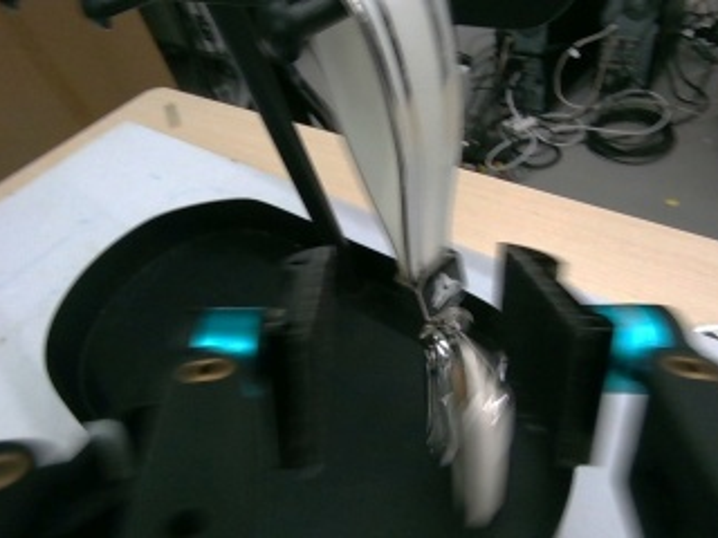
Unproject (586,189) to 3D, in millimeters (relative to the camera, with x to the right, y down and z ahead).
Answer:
(581, -203, 1231)

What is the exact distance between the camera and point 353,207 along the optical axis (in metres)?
0.34

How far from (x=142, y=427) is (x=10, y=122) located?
1873mm

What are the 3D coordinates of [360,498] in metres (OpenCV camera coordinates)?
(0.001, 0.096, 0.202)

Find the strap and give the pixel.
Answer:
(400, 124)

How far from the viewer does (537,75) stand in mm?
1427

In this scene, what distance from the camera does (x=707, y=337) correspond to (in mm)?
215

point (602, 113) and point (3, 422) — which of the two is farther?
point (602, 113)

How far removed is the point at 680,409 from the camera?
62 mm

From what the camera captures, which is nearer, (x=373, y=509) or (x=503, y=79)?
(x=373, y=509)

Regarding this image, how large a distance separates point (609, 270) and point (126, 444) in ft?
0.91

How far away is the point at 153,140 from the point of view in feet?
1.53

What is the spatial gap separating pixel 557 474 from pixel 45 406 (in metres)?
0.27

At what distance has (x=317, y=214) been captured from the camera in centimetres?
22.3

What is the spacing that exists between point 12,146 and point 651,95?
195.2cm

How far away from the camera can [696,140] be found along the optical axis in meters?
1.26

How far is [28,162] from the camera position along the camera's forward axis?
1.60m

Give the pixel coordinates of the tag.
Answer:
[467,409]

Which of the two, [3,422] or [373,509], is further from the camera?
[3,422]
